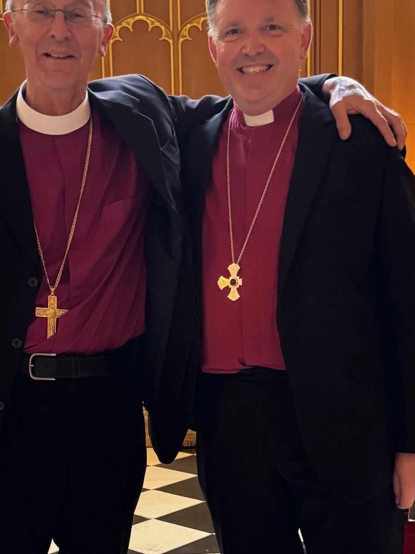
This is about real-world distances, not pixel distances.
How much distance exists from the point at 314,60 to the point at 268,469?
7392 mm

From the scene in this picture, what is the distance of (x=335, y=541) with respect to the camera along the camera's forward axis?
5.38ft

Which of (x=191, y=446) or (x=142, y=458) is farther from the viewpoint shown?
(x=191, y=446)

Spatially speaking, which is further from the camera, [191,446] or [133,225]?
[191,446]

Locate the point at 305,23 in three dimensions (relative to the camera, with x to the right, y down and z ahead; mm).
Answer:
(182, -467, 1704)

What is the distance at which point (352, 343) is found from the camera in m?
1.61

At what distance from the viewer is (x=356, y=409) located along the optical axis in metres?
1.60

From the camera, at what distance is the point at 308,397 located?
1601 mm

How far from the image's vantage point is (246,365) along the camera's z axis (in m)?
1.69

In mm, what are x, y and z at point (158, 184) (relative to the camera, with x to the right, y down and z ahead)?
(-92, -170, 1666)

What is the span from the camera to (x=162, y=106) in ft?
6.04

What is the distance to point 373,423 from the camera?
161cm

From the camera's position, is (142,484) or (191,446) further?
(191,446)

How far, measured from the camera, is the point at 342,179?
5.40 ft

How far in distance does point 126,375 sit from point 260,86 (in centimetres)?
61

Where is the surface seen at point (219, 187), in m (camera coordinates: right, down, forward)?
(0.02, -0.18, 1.79)

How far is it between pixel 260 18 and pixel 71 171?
45cm

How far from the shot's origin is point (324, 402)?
1596 millimetres

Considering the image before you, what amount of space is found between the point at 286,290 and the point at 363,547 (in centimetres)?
51

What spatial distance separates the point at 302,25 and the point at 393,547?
1010 millimetres

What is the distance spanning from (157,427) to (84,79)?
697 mm
